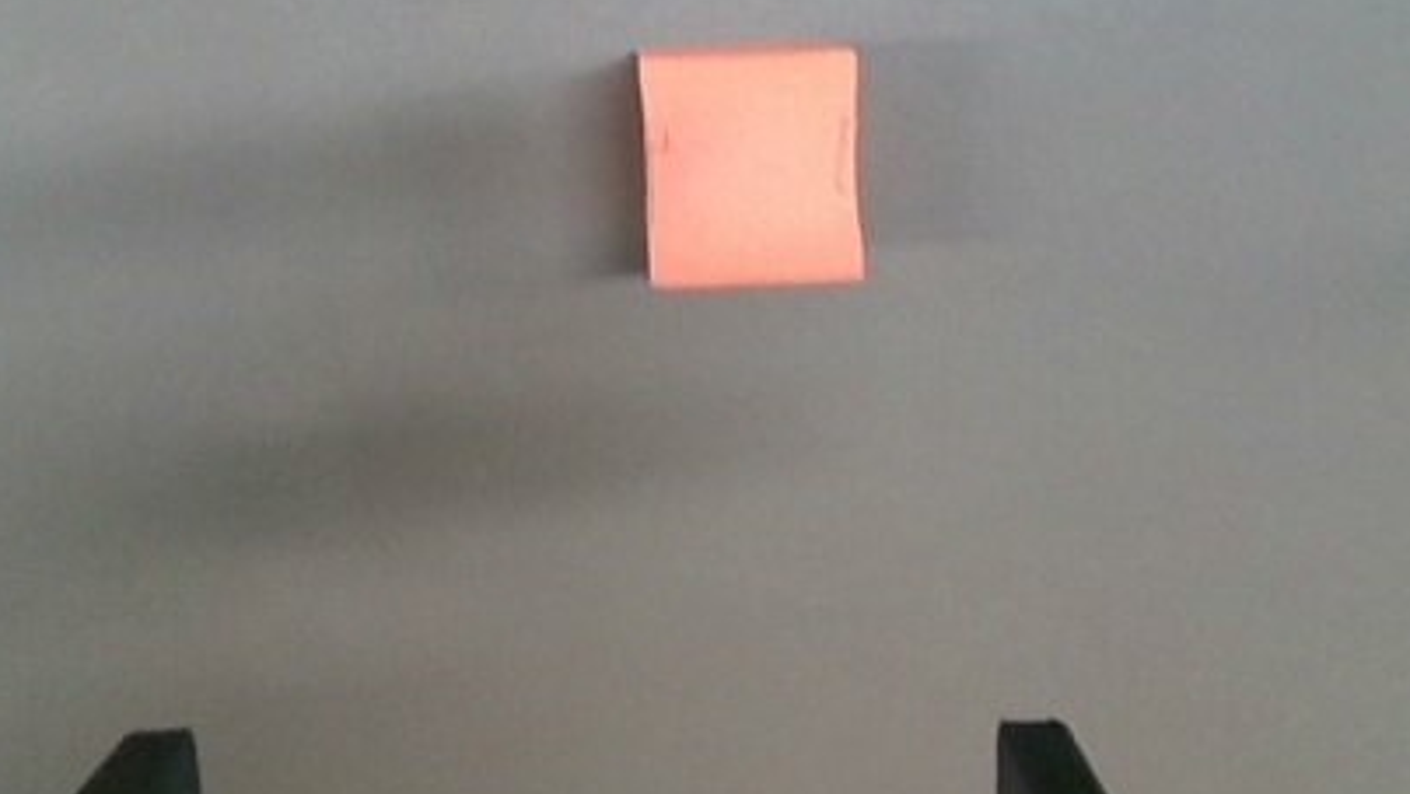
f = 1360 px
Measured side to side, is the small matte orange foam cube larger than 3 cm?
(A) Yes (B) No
A
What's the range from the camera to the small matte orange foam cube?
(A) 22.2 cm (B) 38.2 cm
B
